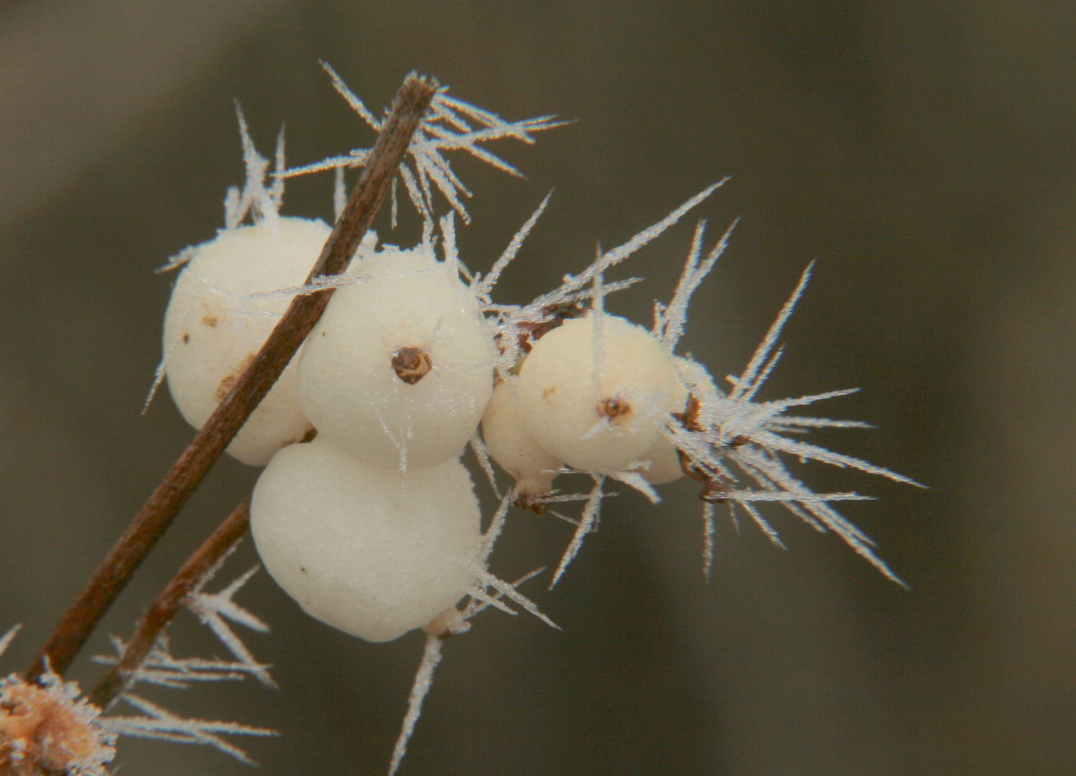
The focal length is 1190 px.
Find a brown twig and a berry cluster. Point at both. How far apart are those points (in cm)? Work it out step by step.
Brown twig: pixel (242, 389), depth ≈ 6.3 cm
Berry cluster: pixel (449, 378), depth ≈ 6.0 cm
Difference across the image ≈ 1.1 cm
Depth difference = 6.3 - 6.0 = 0.3 cm
Distance = sqrt(difference across the image^2 + depth difference^2) = sqrt(1.1^2 + 0.3^2) = 1.1 cm
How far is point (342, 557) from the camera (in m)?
0.065
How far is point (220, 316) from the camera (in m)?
0.067
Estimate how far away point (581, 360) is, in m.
0.059
